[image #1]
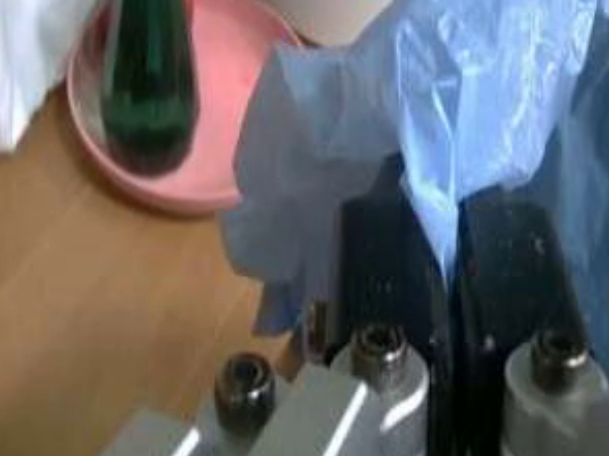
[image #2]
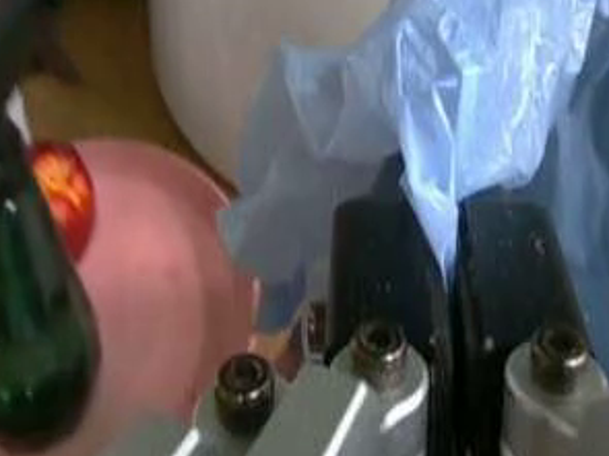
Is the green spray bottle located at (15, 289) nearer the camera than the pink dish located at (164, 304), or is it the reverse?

green spray bottle

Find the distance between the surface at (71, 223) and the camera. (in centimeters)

44.6

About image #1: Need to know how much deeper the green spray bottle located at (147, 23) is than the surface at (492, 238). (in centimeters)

38.3

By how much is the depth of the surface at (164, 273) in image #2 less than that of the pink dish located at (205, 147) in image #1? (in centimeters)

8.6

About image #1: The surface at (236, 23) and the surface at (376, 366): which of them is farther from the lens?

surface at (236, 23)

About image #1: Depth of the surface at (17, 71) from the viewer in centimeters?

52.8

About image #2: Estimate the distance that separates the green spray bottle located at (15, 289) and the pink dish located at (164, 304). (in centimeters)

13.9

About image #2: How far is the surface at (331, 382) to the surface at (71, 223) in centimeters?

39.2

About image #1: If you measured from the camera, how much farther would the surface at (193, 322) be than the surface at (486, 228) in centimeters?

40.0

